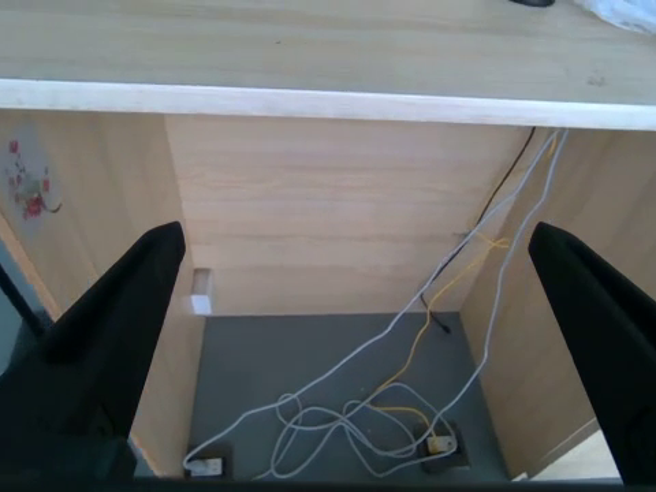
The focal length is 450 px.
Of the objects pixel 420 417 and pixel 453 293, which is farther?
pixel 453 293

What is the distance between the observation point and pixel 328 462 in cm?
108.4

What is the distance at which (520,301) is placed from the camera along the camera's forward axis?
3.426 feet

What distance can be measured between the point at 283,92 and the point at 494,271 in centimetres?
101.5

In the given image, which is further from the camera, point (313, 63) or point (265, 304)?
point (265, 304)

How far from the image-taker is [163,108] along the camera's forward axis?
0.27 meters

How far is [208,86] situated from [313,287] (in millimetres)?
1003

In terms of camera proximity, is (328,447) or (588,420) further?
(328,447)

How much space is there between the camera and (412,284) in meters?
1.26

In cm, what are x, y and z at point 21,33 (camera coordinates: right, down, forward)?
(-20.3, -14.1, 30.3)

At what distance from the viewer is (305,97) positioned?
0.877 ft

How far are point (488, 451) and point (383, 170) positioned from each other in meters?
0.75

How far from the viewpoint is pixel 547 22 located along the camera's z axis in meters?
0.40

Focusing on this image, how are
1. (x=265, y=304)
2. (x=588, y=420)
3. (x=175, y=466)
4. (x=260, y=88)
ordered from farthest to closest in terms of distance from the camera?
(x=265, y=304), (x=175, y=466), (x=588, y=420), (x=260, y=88)

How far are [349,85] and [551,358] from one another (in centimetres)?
86.5

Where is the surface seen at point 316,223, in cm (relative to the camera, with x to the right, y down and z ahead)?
(-2.6, -5.1, 107.3)

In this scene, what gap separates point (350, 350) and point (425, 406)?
0.806ft

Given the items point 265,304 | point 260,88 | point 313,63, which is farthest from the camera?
point 265,304

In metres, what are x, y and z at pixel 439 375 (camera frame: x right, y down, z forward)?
(0.306, 0.355, 1.238)

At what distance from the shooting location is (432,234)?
3.701 feet

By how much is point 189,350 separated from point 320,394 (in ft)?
1.17

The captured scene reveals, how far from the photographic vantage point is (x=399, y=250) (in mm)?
1162

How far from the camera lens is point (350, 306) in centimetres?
132.0
